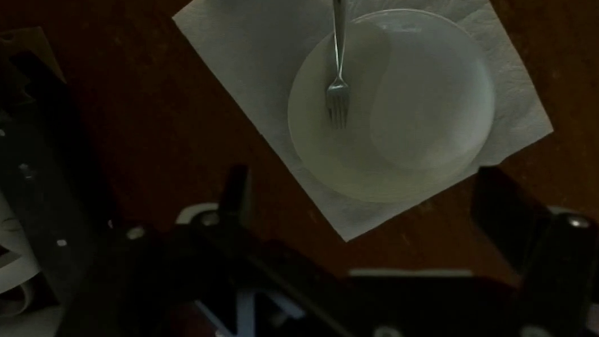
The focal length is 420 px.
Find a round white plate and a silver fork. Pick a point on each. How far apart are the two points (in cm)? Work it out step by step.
Round white plate: at (411, 140), depth ≈ 47.6 cm
Silver fork: at (338, 90), depth ≈ 45.2 cm
Difference in the image plane ≈ 10.3 cm
Depth difference = 47.6 − 45.2 = 2.4 cm
Distance = √(difference in the image plane² + depth difference²) = √(10.3² + 2.4²) = 10.6 cm
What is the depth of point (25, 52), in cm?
45.2
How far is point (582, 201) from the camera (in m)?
0.510
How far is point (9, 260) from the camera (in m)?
0.501
